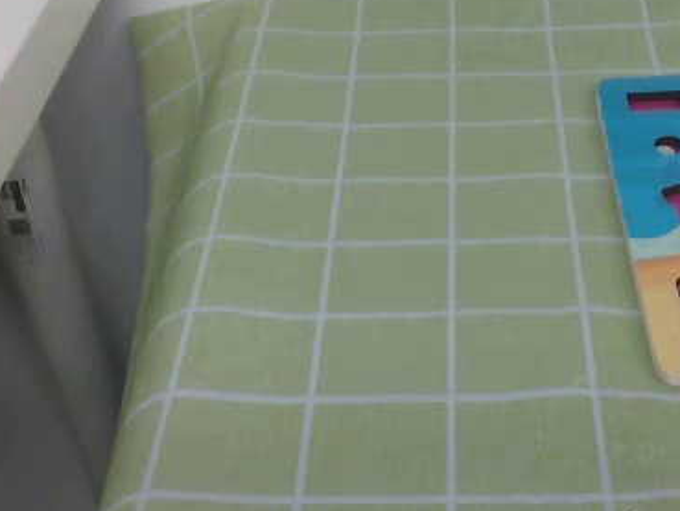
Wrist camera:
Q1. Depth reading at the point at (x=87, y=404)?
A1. approx. 71.7 cm

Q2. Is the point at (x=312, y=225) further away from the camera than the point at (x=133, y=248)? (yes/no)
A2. no

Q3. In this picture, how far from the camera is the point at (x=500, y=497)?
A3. approx. 34.3 cm

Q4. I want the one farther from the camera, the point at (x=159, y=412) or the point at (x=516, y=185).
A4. the point at (x=516, y=185)

